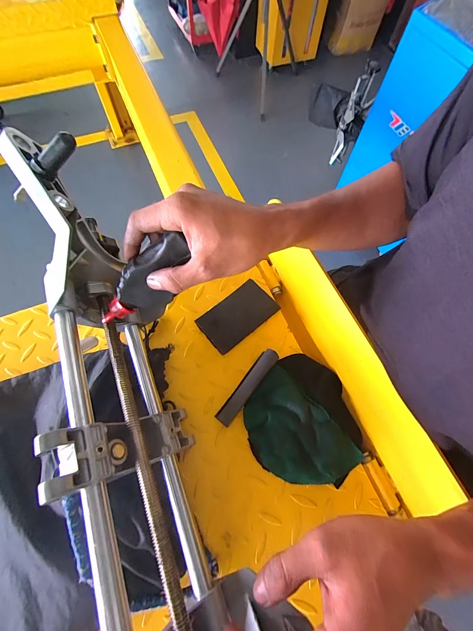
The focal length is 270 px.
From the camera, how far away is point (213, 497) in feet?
1.062

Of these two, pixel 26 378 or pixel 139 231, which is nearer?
pixel 139 231

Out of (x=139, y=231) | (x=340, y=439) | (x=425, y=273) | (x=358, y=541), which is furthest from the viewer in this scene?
(x=340, y=439)

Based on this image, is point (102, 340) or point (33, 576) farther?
point (102, 340)

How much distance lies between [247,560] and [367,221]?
409 millimetres

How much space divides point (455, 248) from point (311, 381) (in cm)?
23.5

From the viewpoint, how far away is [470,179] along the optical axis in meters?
0.192

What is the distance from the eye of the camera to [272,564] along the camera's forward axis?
20.6cm

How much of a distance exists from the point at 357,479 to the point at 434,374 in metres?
0.183

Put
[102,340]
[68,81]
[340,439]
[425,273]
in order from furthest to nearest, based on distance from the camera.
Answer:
[68,81]
[102,340]
[340,439]
[425,273]

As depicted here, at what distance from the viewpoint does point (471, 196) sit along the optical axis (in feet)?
0.624

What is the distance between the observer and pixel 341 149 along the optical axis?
1562 mm

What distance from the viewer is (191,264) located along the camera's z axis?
0.831 feet

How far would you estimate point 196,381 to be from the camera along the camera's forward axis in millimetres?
375

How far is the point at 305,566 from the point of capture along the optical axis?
19.4 cm

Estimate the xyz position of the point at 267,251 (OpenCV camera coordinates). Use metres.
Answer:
(0.030, -0.062, 0.265)

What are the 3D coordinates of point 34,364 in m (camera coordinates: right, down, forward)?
(-0.282, 0.069, 0.378)

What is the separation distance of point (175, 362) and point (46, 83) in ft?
3.691

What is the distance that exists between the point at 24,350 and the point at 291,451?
391mm

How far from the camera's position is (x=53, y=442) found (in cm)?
20.5

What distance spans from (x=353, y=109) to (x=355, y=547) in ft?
5.825

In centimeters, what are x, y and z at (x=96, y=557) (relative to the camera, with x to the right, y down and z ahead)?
(-10.3, 17.7, 19.8)

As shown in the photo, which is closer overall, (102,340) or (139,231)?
(139,231)
